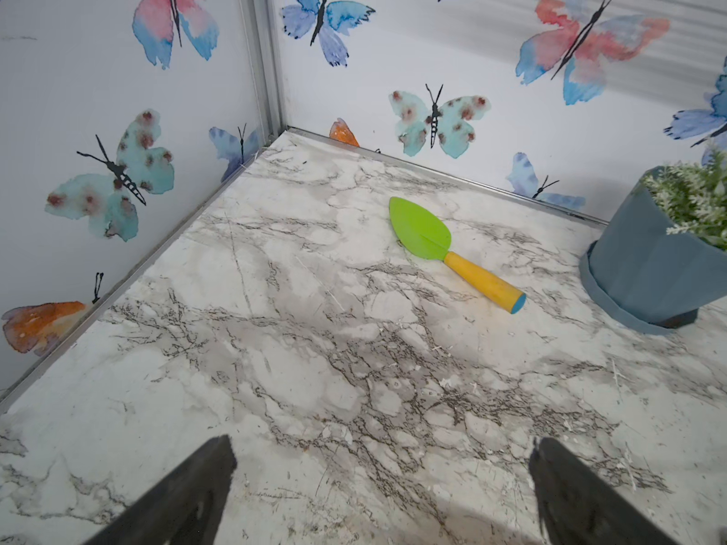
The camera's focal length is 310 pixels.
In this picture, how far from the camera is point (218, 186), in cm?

50.9 centimeters

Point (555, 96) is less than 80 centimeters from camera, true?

yes

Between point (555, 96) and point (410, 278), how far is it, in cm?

30.7 centimeters

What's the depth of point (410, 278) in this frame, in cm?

36.8 centimeters

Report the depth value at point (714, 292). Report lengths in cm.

27.7 centimeters

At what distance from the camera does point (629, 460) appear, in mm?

264 millimeters

